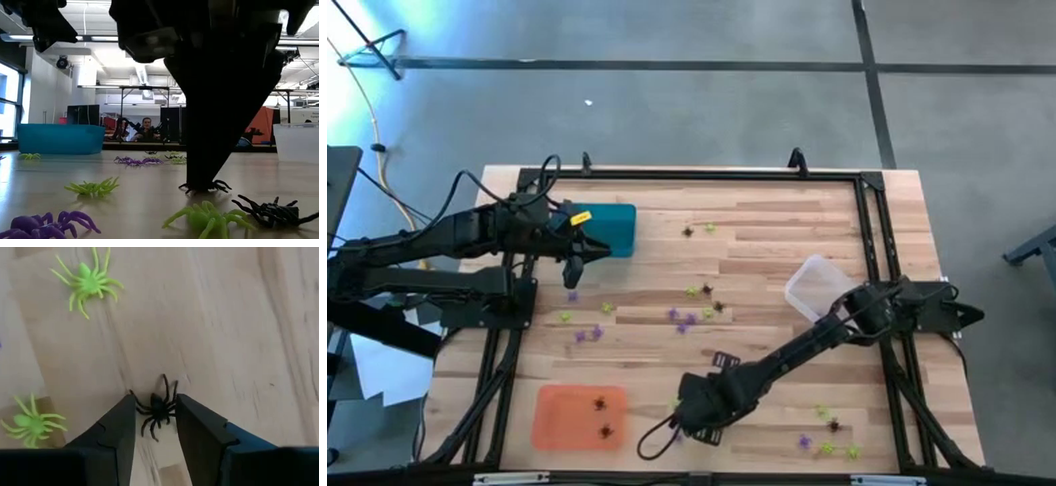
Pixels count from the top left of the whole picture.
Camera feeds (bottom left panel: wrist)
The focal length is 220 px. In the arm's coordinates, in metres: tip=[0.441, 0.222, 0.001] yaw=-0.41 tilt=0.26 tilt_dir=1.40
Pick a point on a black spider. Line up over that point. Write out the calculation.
Black spider: at (155, 408)
Spot straight below the gripper: (159, 401)
Error right in the picture ≈ -0.002 m
Error up in the picture ≈ -0.004 m
Picture right, in the arm's axes = (cos(yaw), sin(yaw)) = (cos(-0.41), sin(-0.41)) = (0.917, -0.399)
Picture up, in the arm's axes = (-sin(yaw), cos(yaw)) = (0.399, 0.917)
Move = error right · picture right + error up · picture up = -0.002 · (0.917, -0.399) + (-0.004) · (0.399, 0.917) = (-0.003, -0.003) m
Target = tip + move = (0.441, 0.222) + (-0.003, -0.003) = (0.438, 0.219) m
Length of the move = √((-0.003)² + (-0.003)²) = 0.004 m
Already lined up (within 0.02 m)? 0.004 < 0.02, so yes
